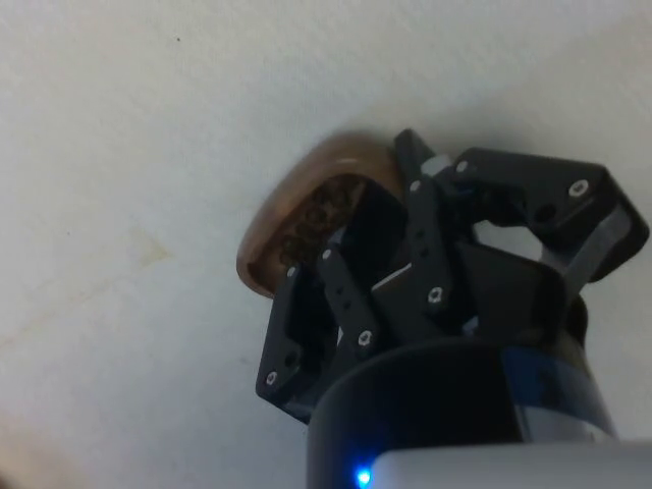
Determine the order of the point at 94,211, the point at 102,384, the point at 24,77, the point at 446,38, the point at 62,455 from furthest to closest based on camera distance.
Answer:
1. the point at 62,455
2. the point at 102,384
3. the point at 94,211
4. the point at 24,77
5. the point at 446,38

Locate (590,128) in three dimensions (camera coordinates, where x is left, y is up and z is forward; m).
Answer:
(-0.101, 0.049, 0.241)

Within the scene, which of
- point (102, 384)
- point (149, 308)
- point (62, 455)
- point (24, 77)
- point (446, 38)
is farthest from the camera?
point (62, 455)

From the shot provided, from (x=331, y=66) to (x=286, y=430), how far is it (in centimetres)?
21.7

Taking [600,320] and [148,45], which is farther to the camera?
[600,320]

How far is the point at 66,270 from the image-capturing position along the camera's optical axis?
313 mm

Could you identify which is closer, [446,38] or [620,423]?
[446,38]

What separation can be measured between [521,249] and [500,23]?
0.323 feet

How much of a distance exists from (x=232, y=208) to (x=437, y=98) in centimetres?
10.2

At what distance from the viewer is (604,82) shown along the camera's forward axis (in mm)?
231

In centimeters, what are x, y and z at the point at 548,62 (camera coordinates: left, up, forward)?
(-8.1, 7.1, 22.9)

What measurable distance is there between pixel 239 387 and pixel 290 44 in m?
0.195

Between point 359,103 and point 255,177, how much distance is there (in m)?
0.057

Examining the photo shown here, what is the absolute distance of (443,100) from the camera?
0.241 meters

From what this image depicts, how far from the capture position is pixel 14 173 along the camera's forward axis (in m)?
0.284

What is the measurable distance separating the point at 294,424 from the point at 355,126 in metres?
0.189

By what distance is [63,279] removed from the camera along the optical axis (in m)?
0.317

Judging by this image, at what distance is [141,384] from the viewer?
14.02 inches

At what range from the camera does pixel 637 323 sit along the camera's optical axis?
0.292 m

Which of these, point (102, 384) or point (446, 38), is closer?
point (446, 38)

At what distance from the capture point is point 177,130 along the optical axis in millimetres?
262

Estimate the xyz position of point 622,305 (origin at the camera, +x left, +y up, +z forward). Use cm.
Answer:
(-13.5, -2.3, 28.7)

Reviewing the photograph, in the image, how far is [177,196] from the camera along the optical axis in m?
0.280
